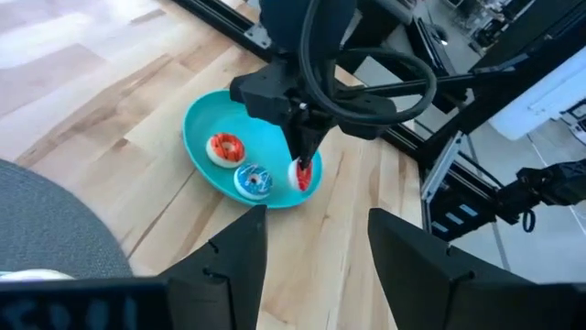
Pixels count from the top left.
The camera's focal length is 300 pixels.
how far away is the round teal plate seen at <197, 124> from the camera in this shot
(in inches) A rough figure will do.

About 15 inches.

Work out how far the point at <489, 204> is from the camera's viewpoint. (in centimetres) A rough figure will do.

About 69 centimetres.

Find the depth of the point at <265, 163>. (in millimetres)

About 425 millimetres.

